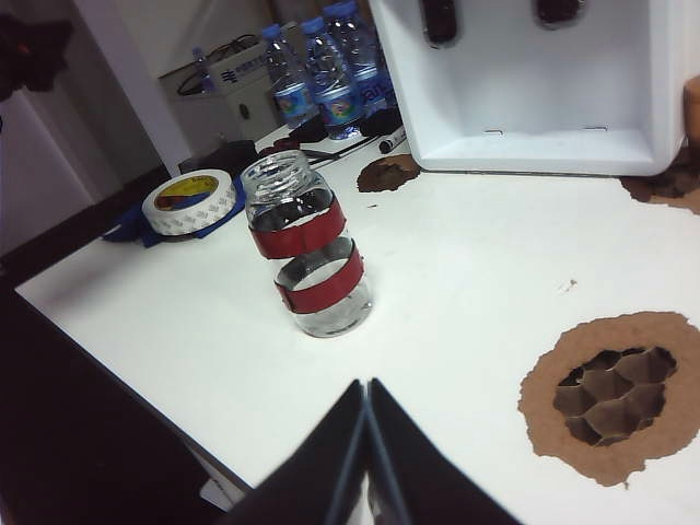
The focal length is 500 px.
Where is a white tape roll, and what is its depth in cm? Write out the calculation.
Location: (166, 208)
Edge pixels: (147, 219), (232, 185)
Size in the image = √((232 − 147)² + (219 − 185)²) = 92 px
Real size ≈ 11.0 cm
Depth = focal length × real size / size in the image = 500 × 11.0 / 92 = 59.8 cm
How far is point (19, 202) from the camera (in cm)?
332.3
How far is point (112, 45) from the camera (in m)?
2.075
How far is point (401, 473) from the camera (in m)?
0.069
